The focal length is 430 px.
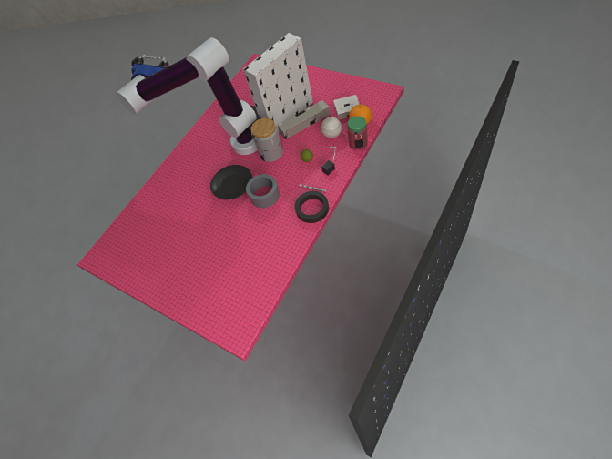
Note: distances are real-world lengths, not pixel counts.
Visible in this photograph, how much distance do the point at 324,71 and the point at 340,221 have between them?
845 mm

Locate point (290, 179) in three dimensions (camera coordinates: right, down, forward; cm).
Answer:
(-5.1, -16.7, 143.1)

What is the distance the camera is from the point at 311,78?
1678mm

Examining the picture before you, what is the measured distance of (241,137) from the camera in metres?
1.474

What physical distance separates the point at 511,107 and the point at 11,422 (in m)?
3.092

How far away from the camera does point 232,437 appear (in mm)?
1816

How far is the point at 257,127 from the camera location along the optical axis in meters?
1.395

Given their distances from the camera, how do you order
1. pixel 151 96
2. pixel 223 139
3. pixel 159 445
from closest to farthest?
pixel 151 96, pixel 223 139, pixel 159 445

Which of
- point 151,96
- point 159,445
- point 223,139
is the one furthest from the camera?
point 159,445

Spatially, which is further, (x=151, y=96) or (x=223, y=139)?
(x=223, y=139)

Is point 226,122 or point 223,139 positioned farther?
point 223,139

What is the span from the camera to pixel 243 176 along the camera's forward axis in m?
1.462

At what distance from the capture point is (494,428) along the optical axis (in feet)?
5.551

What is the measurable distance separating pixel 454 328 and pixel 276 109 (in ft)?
4.002

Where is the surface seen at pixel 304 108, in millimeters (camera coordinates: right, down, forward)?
(-6, -448, 1589)

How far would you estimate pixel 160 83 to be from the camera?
1.305m

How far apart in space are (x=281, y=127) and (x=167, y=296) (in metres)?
0.693

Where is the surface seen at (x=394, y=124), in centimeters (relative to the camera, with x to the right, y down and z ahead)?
(53.2, -63.5, 259.4)

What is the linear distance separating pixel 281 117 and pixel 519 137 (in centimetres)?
154.5

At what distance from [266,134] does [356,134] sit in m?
0.289

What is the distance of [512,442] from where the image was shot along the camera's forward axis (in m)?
1.660

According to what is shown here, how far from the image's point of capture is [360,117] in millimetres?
1390
